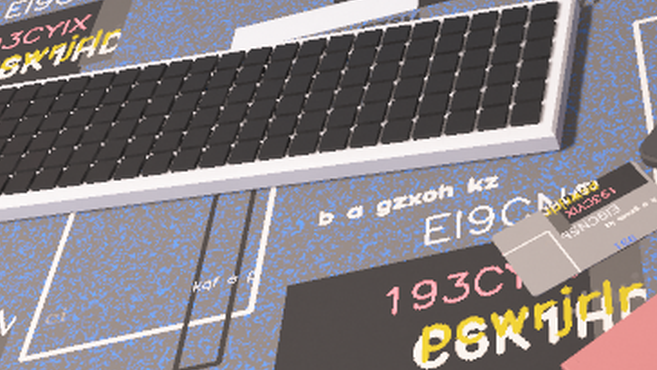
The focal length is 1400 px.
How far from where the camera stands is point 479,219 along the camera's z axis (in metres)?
0.73

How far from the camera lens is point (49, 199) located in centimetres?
86.5

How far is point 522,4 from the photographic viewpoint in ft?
2.76

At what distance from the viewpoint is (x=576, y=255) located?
26.93 inches
